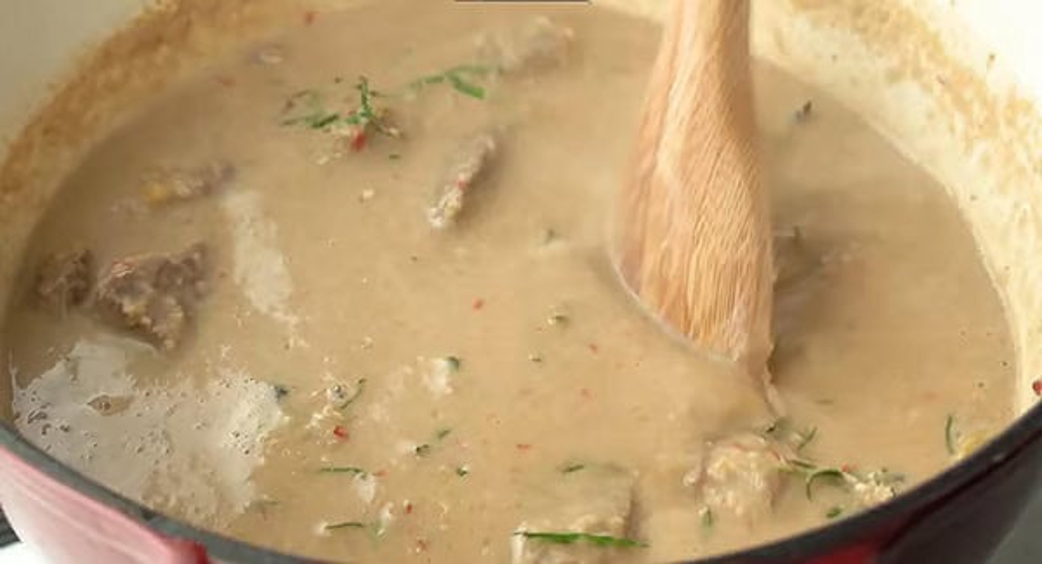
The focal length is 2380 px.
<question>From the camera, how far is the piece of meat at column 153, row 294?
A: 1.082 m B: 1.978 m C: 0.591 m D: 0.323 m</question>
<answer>C</answer>
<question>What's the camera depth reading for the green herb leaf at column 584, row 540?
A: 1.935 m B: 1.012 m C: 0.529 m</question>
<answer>C</answer>
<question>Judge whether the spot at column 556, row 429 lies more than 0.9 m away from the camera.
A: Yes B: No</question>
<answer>B</answer>
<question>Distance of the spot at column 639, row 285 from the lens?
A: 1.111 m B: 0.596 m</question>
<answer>B</answer>
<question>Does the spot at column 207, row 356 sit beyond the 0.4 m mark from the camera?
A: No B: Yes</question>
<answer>B</answer>
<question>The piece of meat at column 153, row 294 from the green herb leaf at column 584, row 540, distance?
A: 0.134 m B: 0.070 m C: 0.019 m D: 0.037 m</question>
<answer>A</answer>
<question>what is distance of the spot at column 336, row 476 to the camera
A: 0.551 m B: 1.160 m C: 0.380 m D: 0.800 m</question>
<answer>A</answer>
